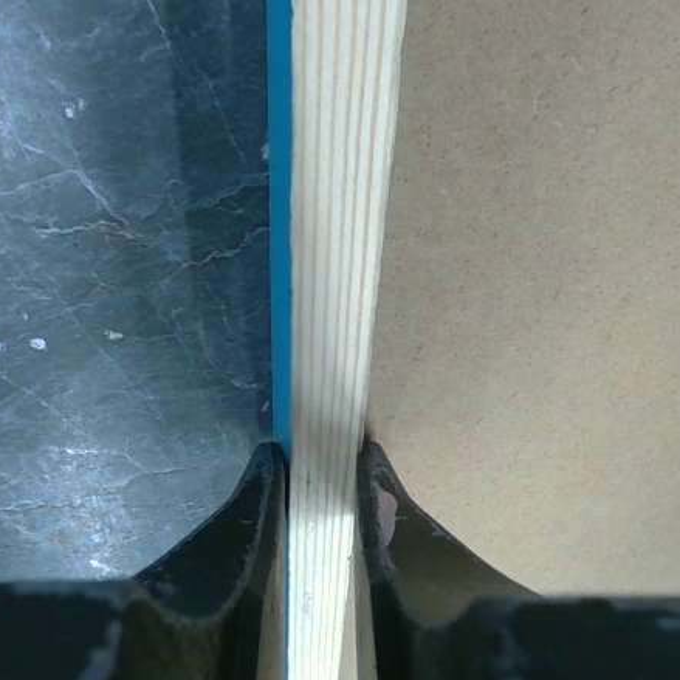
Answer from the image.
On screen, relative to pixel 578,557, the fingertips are higher.
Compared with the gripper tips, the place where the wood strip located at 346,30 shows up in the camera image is higher.
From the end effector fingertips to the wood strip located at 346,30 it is 0.088 meters.
